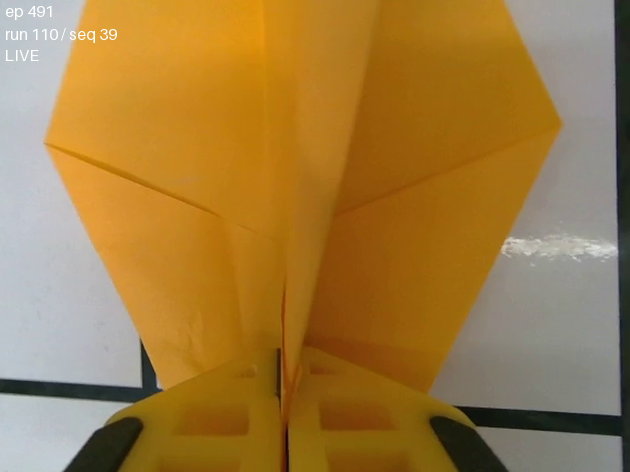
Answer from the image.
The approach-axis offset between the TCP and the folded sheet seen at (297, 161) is 0.8 inches.
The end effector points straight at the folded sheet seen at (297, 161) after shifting 0.1 inches right and 1.6 inches up.
